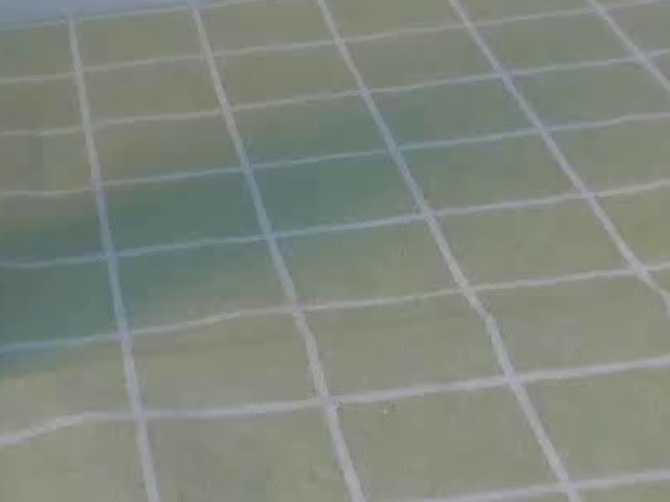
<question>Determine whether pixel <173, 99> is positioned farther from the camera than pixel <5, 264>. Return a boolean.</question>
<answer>True</answer>
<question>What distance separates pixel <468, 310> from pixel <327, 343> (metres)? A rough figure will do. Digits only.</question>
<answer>0.04</answer>
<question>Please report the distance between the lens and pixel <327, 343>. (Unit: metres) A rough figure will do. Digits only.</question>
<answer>0.40</answer>
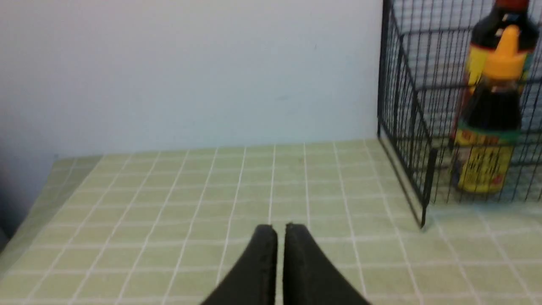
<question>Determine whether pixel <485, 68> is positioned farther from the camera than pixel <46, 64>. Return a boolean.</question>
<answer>False</answer>
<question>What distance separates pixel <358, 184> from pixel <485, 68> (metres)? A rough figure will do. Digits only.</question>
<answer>0.21</answer>
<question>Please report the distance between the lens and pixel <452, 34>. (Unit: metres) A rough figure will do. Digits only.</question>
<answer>0.53</answer>
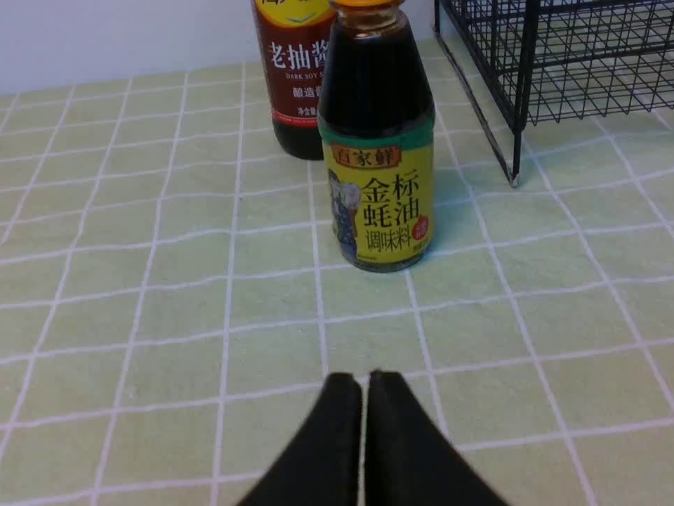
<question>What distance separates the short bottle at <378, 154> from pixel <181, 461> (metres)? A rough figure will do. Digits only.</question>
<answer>0.16</answer>
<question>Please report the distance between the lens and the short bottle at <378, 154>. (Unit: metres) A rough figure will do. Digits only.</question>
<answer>0.29</answer>
